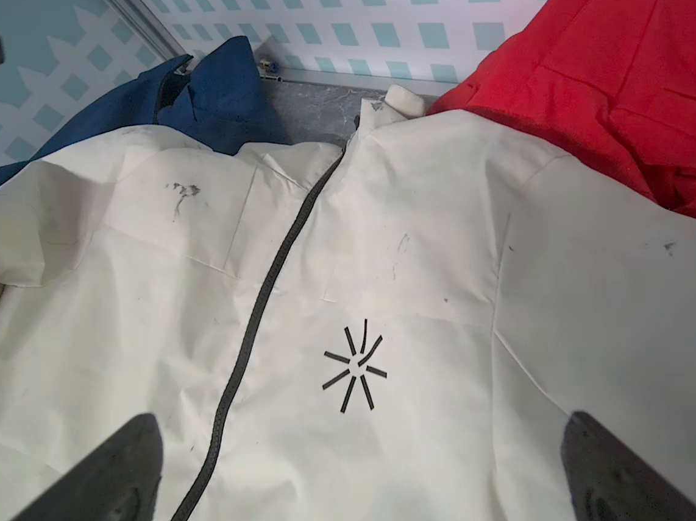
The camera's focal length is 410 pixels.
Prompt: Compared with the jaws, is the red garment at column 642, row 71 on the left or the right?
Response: Right.

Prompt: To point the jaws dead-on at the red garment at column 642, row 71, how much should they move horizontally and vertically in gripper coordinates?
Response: Right by 18.2 centimetres, up by 4.6 centimetres.

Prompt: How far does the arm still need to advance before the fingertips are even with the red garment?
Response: 21.9 centimetres.

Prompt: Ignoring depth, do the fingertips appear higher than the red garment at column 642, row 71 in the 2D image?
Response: No.

